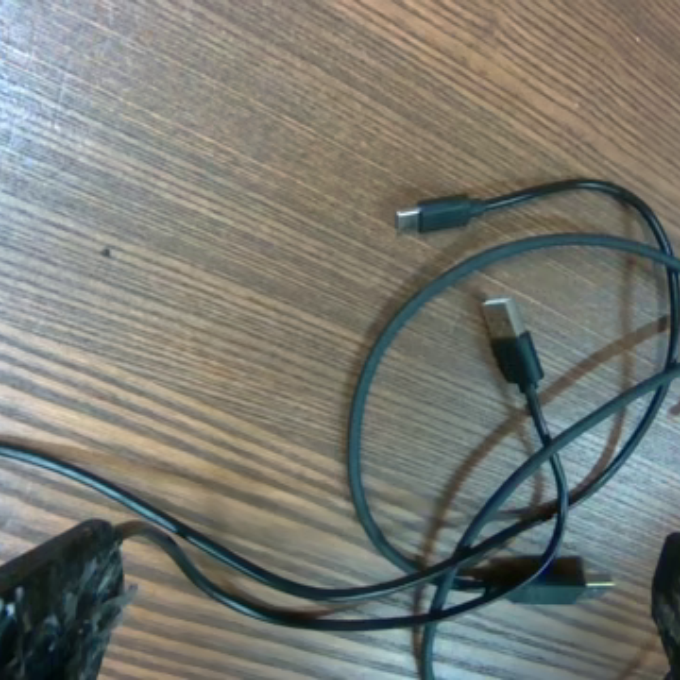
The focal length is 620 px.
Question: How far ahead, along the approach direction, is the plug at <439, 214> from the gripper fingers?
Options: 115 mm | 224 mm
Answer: 115 mm

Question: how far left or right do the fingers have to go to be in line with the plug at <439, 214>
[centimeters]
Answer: 1.4 cm to the right

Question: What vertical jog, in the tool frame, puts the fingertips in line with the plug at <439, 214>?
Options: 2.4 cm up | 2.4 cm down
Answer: 2.4 cm up

